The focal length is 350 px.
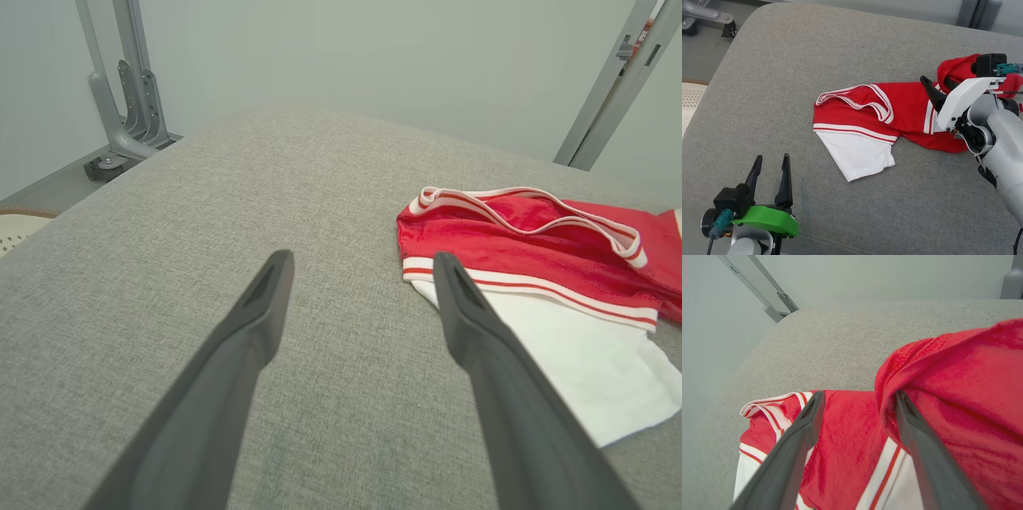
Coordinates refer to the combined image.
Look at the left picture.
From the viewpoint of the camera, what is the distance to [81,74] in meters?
0.721

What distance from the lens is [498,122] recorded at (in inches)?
26.69

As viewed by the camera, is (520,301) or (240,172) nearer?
(520,301)

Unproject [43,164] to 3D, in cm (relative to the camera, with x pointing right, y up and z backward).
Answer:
(-61.1, 18.4, -70.1)

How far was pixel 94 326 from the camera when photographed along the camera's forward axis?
19.2 cm

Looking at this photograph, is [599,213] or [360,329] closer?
[360,329]

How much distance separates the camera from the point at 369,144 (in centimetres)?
37.0

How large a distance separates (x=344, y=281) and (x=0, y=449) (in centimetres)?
18.1

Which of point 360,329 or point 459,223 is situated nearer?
point 360,329

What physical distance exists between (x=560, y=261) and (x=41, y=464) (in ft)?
0.984

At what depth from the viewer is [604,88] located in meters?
0.589

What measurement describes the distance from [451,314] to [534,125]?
0.728 meters

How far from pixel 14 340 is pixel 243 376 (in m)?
0.189

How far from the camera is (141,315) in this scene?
19.8cm

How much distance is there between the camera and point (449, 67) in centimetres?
64.6

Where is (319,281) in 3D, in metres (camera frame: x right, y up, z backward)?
(-0.014, -0.017, -0.222)

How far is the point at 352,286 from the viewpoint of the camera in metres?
0.221
